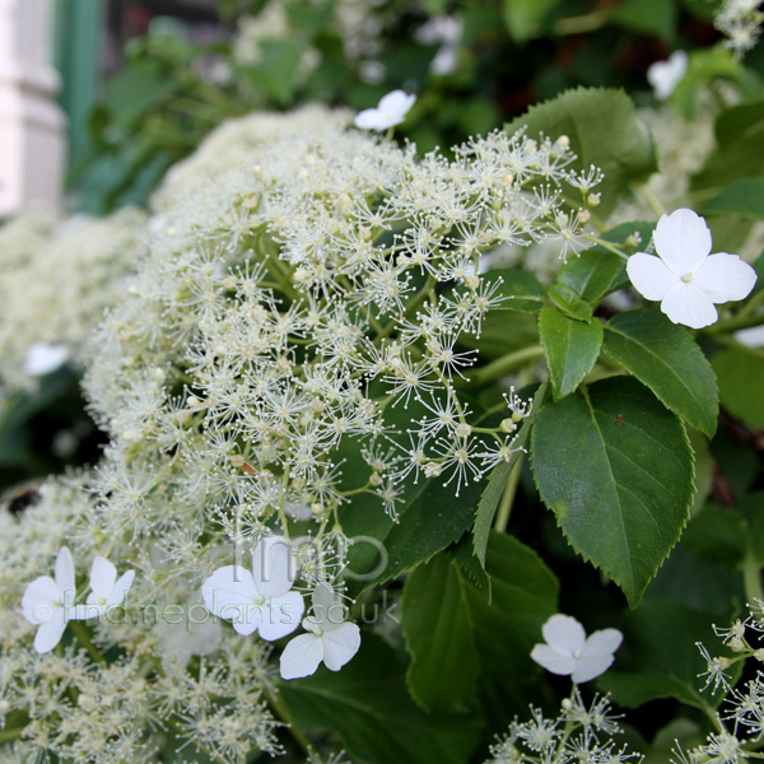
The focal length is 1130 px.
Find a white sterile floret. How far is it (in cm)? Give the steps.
Position in the image: (689, 271)
Endpoints: (653, 240), (741, 298)
Size in the image = √((741 − 653)² + (298 − 240)²) = 105 px
Actual size ≈ 2.9 cm
Distance = focal length × actual size ÷ size in the image = 1130 × 2.9 ÷ 105 = 31.2 cm
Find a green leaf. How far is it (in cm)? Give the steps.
Position in the image: (615, 476)
Endpoints: (590, 387), (638, 601)
Size in the image = √((638 − 590)² + (601 − 387)²) = 219 px
Actual size ≈ 5.8 cm
Distance = focal length × actual size ÷ size in the image = 1130 × 5.8 ÷ 219 = 29.9 cm
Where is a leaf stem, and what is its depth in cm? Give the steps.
Position in the image: (508, 497)
Endpoints: (499, 532), (521, 452)
Size in the image = √((521 − 499)² + (532 − 452)²) = 83 px
Actual size ≈ 2.8 cm
Distance = focal length × actual size ÷ size in the image = 1130 × 2.8 ÷ 83 = 38.1 cm
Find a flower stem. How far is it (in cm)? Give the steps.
Position in the image: (502, 367)
Endpoints: (456, 386), (543, 348)
Size in the image = √((543 − 456)² + (386 − 348)²) = 95 px
Actual size ≈ 3.2 cm
Distance = focal length × actual size ÷ size in the image = 1130 × 3.2 ÷ 95 = 38.1 cm
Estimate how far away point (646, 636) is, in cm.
36.0
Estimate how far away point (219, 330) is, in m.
0.322
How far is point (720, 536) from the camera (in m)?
0.373
